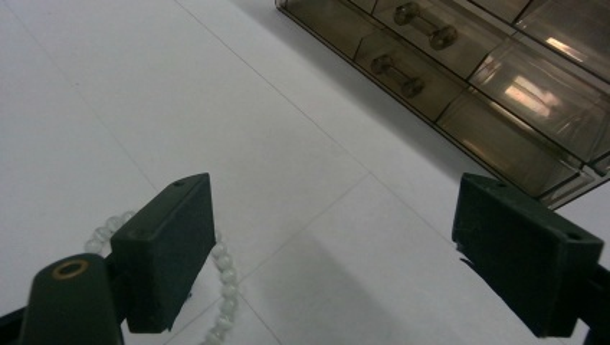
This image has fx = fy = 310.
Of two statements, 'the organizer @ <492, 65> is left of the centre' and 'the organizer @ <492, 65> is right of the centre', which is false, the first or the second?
the first
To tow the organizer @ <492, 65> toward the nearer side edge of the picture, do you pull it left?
no
